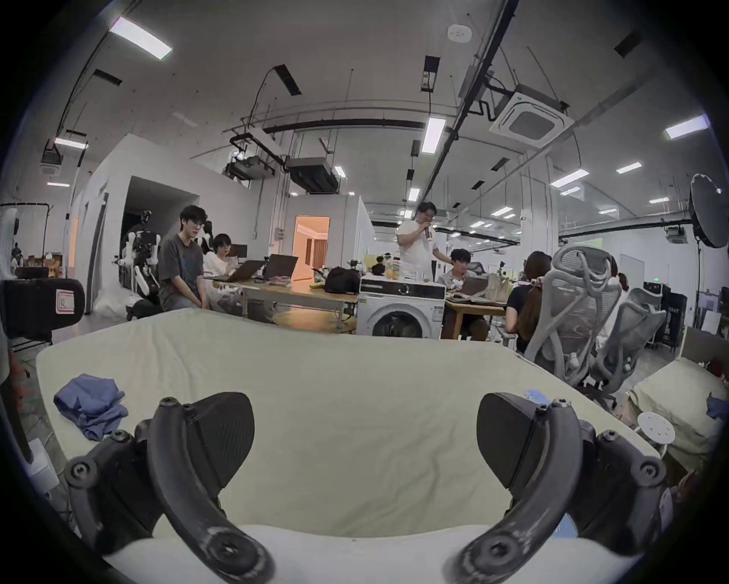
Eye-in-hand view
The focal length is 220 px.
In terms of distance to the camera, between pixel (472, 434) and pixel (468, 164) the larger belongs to pixel (468, 164).
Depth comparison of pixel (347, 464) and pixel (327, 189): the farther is pixel (327, 189).
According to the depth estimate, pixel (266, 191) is 220.7 in from the camera.
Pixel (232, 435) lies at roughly 2.9 in from the camera.
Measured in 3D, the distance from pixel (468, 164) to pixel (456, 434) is 335.7 in.
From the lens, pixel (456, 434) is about 15.4 in away.
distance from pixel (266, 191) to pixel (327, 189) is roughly 73.9 in
